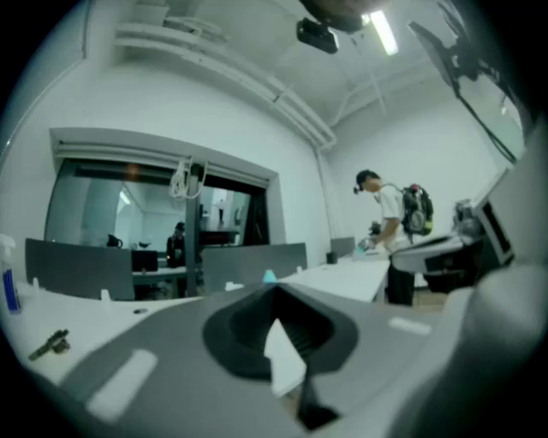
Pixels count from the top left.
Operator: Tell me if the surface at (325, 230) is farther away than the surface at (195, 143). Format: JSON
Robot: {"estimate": true}
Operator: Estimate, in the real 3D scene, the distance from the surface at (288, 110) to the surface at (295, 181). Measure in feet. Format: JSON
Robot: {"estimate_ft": 3.4}
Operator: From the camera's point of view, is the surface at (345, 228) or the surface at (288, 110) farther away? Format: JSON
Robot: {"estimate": "surface at (345, 228)"}
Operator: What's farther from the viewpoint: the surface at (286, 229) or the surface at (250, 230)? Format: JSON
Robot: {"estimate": "surface at (250, 230)"}
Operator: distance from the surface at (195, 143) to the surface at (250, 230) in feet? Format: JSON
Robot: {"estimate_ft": 3.5}
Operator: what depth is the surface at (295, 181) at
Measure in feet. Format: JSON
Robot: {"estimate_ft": 5.0}
